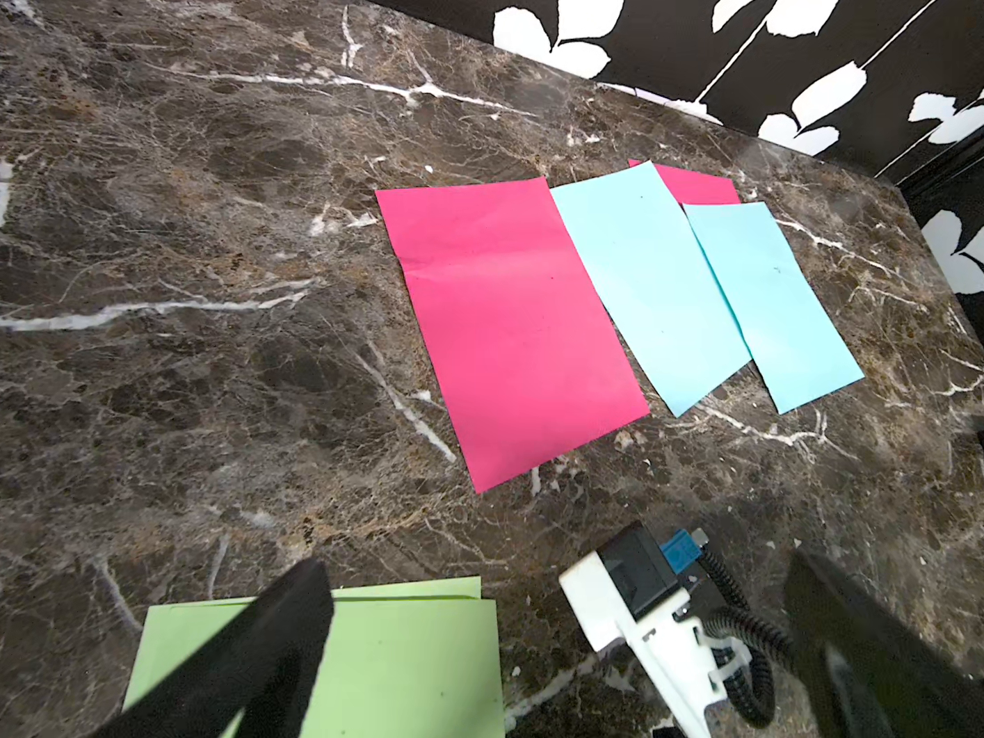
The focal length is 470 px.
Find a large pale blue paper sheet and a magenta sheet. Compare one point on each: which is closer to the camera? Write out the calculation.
Large pale blue paper sheet: pixel (627, 225), depth: about 43.8 cm
Magenta sheet: pixel (539, 387), depth: about 32.5 cm
Compare the depths: 32.5 < 43.8
Closer to the camera: magenta sheet
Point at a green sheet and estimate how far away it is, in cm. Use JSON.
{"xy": [409, 668], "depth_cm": 22.7}
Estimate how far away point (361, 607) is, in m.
0.229
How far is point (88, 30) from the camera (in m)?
0.301
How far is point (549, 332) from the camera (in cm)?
34.9
